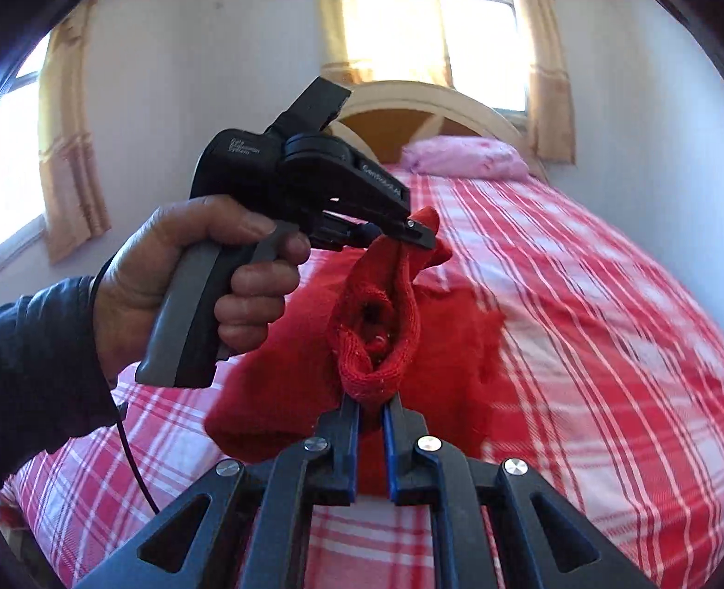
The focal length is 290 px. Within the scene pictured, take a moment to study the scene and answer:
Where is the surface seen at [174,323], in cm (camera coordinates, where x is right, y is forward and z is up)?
(-8.3, 10.6, -1.2)

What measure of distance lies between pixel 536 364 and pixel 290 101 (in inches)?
76.72

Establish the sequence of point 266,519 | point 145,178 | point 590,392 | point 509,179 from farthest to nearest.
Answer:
point 145,178 > point 509,179 > point 590,392 > point 266,519

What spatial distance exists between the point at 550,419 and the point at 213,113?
2.362 meters

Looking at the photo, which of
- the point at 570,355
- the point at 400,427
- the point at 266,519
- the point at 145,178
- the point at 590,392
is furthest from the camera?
the point at 145,178

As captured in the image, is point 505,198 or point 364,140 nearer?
point 505,198

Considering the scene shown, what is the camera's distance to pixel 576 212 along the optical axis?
676 millimetres

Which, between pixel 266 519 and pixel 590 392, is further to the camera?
pixel 590 392

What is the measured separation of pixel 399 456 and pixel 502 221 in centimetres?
63.7

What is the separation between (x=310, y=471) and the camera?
2.51 inches

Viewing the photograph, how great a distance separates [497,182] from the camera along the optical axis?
1.044 meters

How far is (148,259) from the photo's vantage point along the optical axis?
0.106 m

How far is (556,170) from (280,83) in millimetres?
1817

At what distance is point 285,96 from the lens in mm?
1486

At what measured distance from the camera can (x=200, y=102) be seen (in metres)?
1.528

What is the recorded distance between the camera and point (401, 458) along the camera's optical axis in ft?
0.227

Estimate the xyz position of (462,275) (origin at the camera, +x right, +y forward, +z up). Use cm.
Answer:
(13.9, 37.6, 2.7)

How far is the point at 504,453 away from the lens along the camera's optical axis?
0.153m

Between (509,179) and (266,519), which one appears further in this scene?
(509,179)

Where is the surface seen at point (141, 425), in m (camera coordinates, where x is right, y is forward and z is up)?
(-0.219, 0.195, -0.123)

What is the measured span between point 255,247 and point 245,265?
0.011m

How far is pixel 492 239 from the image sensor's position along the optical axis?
0.488 metres

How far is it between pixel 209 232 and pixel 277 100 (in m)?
1.942
